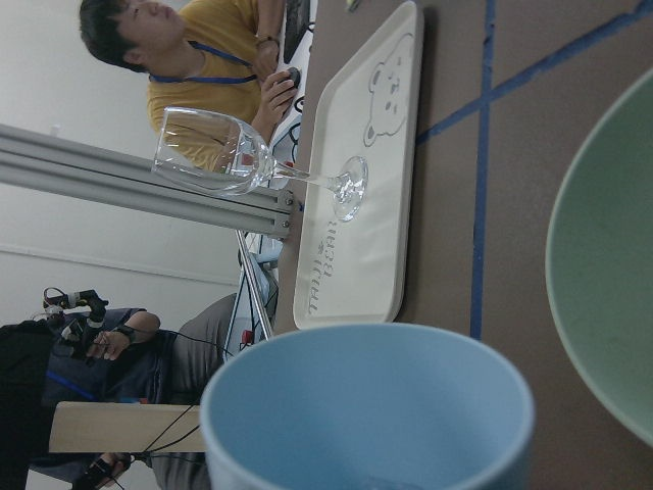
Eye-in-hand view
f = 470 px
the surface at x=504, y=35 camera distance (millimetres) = 322
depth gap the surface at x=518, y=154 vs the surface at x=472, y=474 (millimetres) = 139
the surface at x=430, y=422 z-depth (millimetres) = 163
